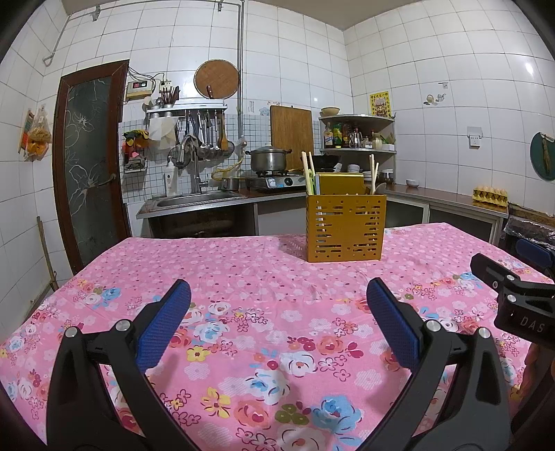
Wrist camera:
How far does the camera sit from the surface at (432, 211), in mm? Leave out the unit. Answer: 1085
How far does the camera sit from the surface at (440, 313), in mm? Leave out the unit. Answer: 208
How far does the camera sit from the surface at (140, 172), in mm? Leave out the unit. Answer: 1270
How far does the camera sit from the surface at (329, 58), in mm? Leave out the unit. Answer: 1807
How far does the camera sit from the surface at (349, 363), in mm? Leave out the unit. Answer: 170
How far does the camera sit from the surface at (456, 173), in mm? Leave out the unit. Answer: 1264
